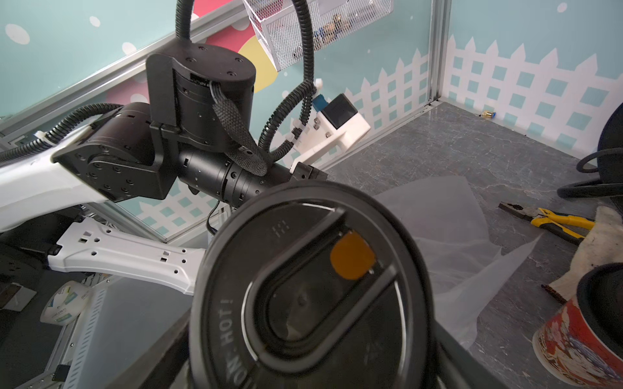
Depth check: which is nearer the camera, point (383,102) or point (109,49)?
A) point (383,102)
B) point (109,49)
B
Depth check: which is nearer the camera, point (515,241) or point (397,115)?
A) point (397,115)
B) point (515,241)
B
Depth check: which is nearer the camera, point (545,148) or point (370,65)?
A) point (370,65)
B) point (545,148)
B
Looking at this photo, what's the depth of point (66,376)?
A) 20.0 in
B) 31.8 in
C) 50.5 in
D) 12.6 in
A
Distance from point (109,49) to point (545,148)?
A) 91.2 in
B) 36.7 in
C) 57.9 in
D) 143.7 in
B
